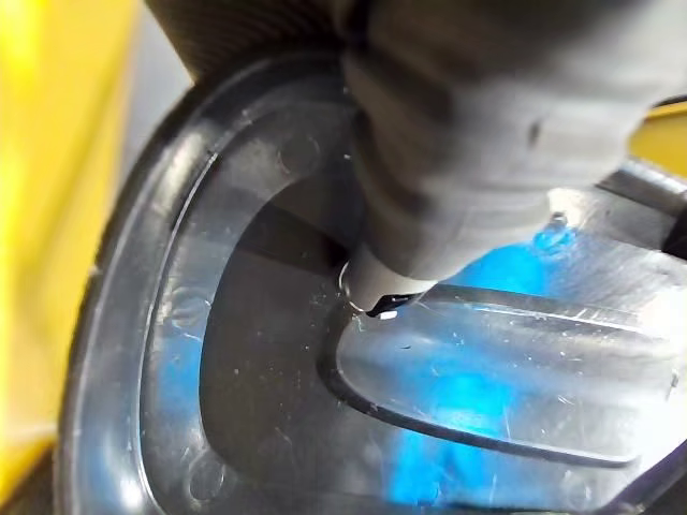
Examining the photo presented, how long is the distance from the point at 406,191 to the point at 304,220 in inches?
1.98

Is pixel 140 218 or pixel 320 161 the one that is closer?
pixel 140 218

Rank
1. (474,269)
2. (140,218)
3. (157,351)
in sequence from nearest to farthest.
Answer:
(140,218)
(157,351)
(474,269)

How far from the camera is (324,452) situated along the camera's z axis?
0.110m

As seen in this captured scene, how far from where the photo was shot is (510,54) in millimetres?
62

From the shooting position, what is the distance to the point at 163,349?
0.091 m

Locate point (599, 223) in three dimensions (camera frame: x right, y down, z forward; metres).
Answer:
(0.094, -0.016, 0.125)

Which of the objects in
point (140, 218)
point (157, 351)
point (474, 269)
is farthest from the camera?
point (474, 269)

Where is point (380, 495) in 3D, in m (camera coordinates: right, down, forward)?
(0.010, 0.079, 0.112)

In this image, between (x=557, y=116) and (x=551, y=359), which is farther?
(x=551, y=359)

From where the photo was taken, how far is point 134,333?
0.075m

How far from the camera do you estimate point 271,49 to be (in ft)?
0.261

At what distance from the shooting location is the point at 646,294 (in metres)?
0.132

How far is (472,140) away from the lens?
0.078m

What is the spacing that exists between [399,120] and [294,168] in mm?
42

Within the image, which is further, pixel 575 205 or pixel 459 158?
pixel 575 205

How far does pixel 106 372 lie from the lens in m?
0.067

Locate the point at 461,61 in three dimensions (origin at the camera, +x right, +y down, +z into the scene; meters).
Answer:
(0.023, -0.044, 0.069)

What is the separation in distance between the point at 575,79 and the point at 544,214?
2.4cm

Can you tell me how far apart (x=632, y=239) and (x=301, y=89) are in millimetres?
135

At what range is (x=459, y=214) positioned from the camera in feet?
0.202
